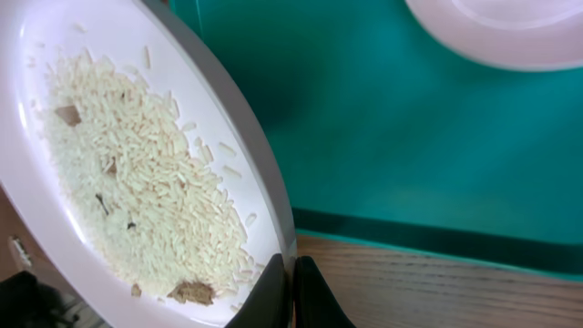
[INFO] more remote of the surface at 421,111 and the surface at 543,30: The surface at 421,111.
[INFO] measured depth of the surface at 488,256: 18.2 centimetres.
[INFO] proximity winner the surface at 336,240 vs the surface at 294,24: The surface at 294,24.
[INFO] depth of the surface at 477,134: 17.1 centimetres.
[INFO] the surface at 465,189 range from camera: 18.4 centimetres.
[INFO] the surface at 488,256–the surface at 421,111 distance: 9.9 centimetres.
